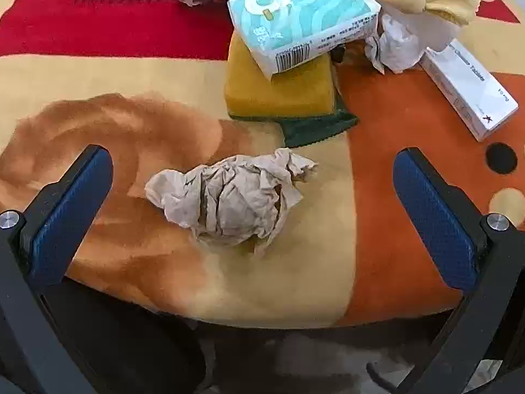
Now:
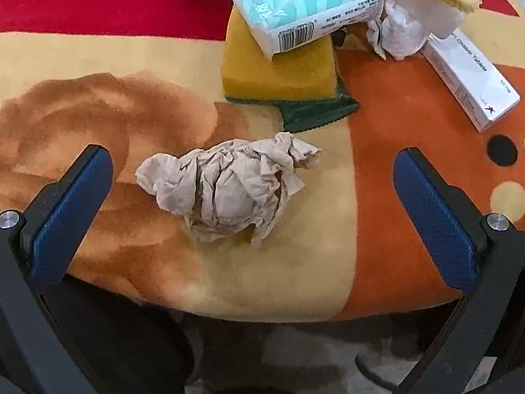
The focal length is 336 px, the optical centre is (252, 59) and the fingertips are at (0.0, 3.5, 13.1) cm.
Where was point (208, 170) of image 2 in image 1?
[211, 185]
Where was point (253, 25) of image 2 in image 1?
[251, 48]
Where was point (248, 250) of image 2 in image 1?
[251, 260]
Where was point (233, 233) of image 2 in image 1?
[236, 244]
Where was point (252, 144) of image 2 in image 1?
[253, 159]
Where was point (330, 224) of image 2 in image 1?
[331, 233]
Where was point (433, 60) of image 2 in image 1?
[431, 72]
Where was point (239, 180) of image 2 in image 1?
[241, 194]
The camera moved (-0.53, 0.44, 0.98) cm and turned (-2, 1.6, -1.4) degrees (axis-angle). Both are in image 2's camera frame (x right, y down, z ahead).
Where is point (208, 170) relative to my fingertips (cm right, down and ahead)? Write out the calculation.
In image 1: (211, 185)
Lens distortion: small
With the camera's turn undone = (211, 185) rotated by (2, -1.6, 1.4) degrees = (199, 171)
Shift in x = 199 - 208 = -9 px, too small to triangulate
Depth by eye: about 14.2 cm
Right of the camera: about -2.0 cm
Down from the camera: about 4.9 cm
From the fingertips = (right, down, depth) - fingertips = (-2.0, 4.9, 14.2) - (0.0, 3.5, 13.1) = (-2.0, 1.4, 1.1) cm
Between the fingers? maybe
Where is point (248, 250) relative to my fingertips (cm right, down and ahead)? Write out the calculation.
In image 1: (251, 260)
Lens distortion: significant, but it mostly cancels in the depth
With the camera's turn undone = (251, 260) rotated by (2, -1.6, 1.4) degrees = (237, 244)
Shift in x = 237 - 248 = -11 px
Pixels from centre = 237 - 252 = -15 px
Depth = (focal length * move right - pixels from centre * move ahead) / shift = (336 * (-0.53) - (-15) * 0.98) / (-11) = (-178.08 - (-14.7)) / (-11) = -163.38 / (-11) = 14.9 cm
Right of the camera: about -0.2 cm
Down from the camera: about 9.6 cm
From the fingertips = (right, down, depth) - fingertips = (-0.2, 9.6, 14.9) - (0.0, 3.5, 13.1) = (-0.2, 6.1, 1.8) cm
Between the fingers? no
